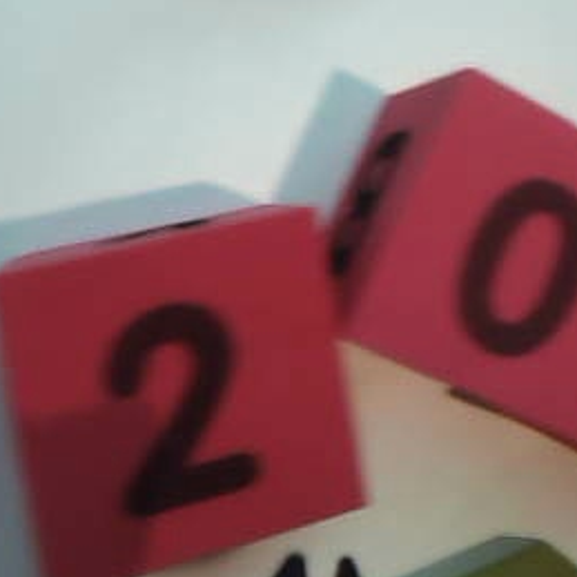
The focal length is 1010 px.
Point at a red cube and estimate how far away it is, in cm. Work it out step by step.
Position in the image: (177, 388)
Endpoints: (16, 432), (336, 364)
Size in the image = √((336 - 16)² + (432 - 364)²) = 327 px
True size ≈ 4.9 cm
Depth = focal length × true size / size in the image = 1010 × 4.9 / 327 = 15.1 cm
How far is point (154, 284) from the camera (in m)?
0.15
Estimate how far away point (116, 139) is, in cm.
20.2
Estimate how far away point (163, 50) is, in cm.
20.5
